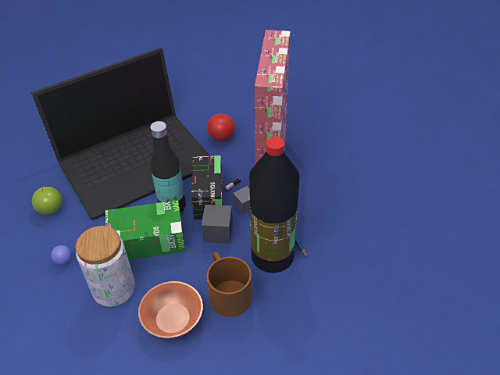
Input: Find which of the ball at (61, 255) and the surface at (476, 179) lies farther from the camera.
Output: The surface at (476, 179).
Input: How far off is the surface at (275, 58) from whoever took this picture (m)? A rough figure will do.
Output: Roughly 1.1 metres.
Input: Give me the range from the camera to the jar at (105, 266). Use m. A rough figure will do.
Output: Roughly 1.0 metres.
